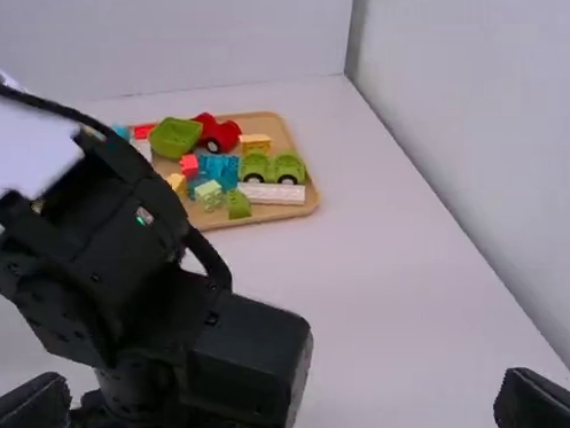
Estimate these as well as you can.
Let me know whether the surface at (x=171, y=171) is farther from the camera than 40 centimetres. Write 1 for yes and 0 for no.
1

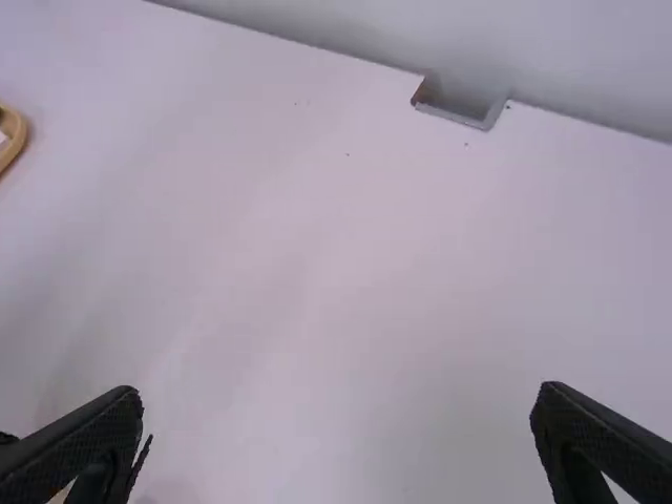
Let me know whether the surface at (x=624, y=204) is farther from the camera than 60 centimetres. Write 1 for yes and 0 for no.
0

